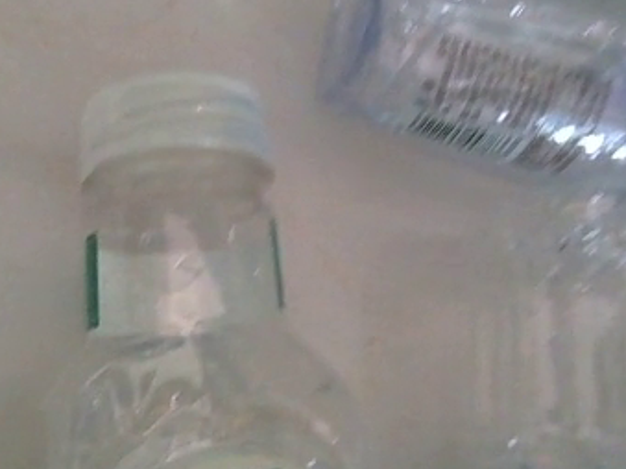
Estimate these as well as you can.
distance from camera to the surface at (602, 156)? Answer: Around 6.8 inches.
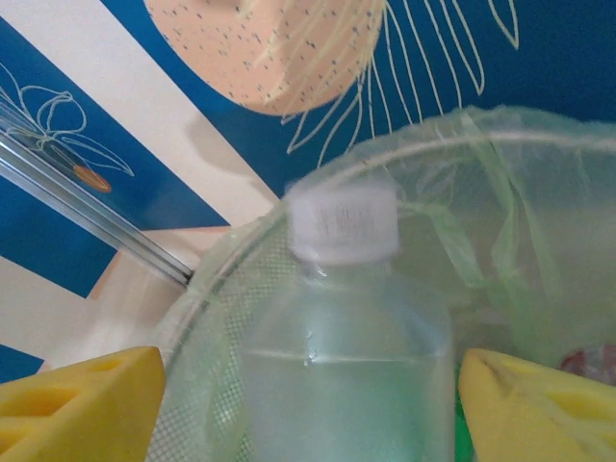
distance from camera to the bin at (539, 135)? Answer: Around 6.0 inches.
